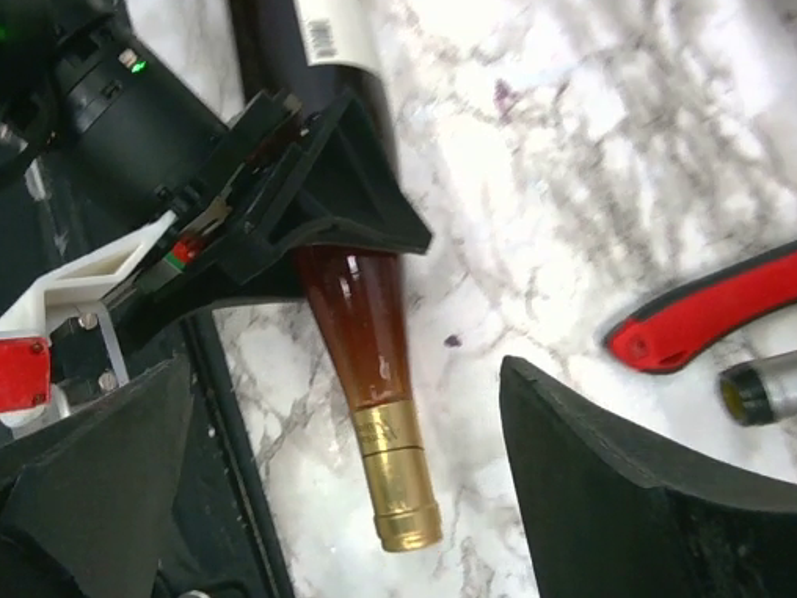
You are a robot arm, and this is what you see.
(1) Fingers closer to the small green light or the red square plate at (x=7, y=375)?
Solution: The fingertips lie closer to one of the red square plate and the small green light: the red square plate.
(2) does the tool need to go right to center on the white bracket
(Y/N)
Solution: N
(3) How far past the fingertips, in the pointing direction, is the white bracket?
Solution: Projected onto the approach axis, the distance from the fingertips to the white bracket comes to 1.6 inches.
